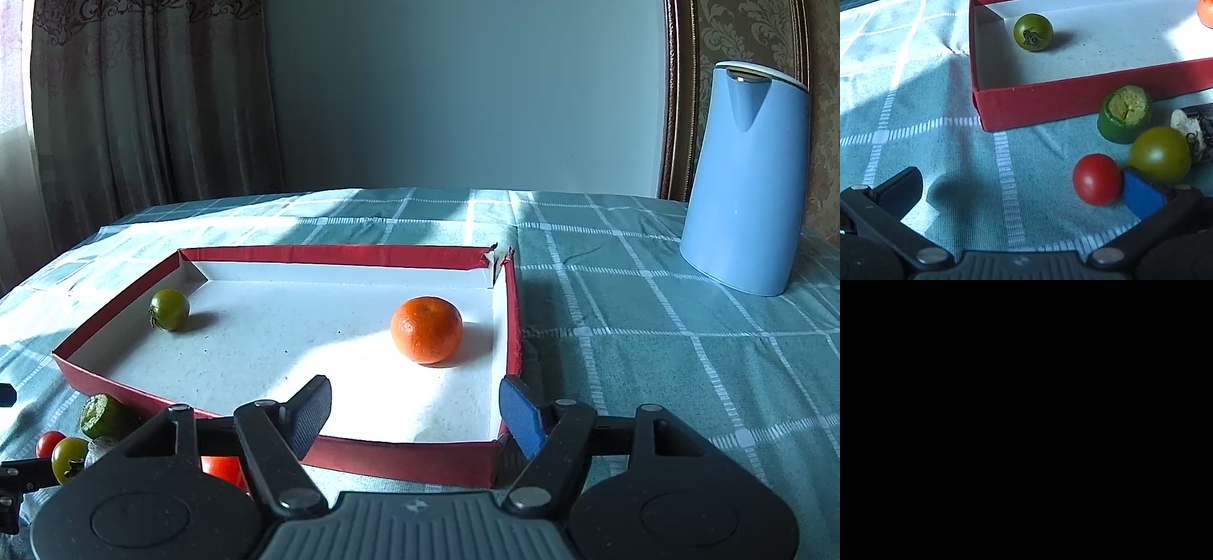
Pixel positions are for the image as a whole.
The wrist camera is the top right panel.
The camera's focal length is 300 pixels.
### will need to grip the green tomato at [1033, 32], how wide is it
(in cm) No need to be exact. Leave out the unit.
3

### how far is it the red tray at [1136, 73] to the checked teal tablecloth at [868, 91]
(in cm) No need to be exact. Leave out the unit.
22

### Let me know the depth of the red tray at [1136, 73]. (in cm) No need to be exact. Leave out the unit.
18

